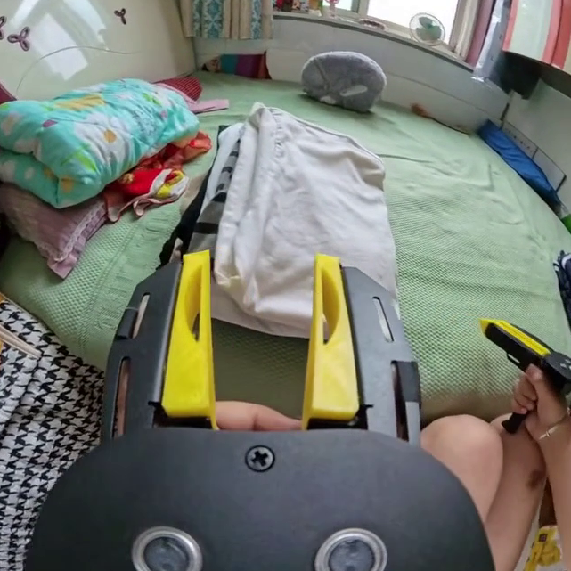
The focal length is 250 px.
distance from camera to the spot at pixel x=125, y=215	50.1 centimetres
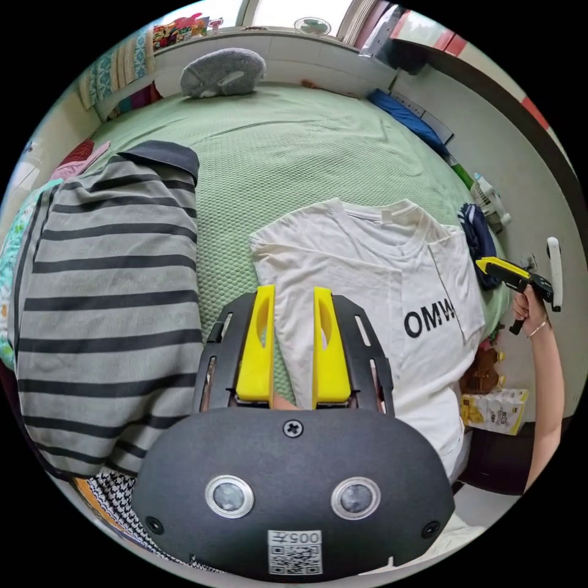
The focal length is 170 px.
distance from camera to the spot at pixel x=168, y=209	15.8 centimetres
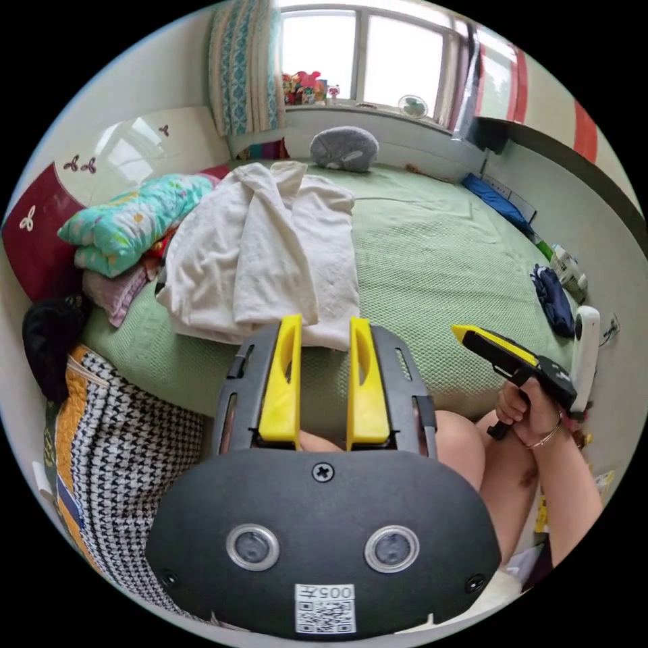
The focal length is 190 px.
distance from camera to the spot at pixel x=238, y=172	30.4 centimetres
